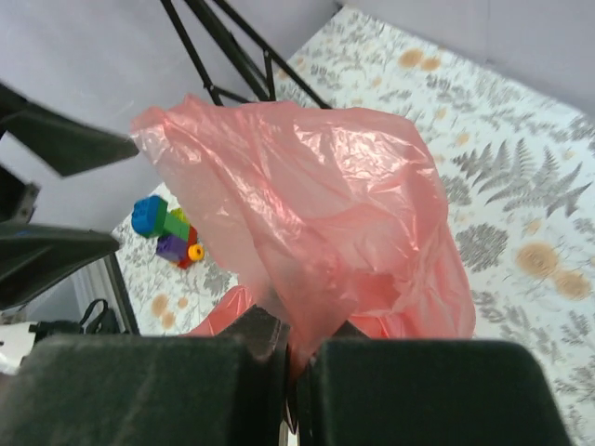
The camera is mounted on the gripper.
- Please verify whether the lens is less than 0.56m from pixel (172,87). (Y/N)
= N
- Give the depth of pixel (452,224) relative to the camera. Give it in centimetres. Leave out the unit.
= 46.7
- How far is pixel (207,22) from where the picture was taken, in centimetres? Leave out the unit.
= 51.6
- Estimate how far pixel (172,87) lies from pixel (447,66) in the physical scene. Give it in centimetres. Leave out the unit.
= 51.0
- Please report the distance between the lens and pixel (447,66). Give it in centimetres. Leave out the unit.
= 57.0
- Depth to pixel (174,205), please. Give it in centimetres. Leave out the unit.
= 74.4
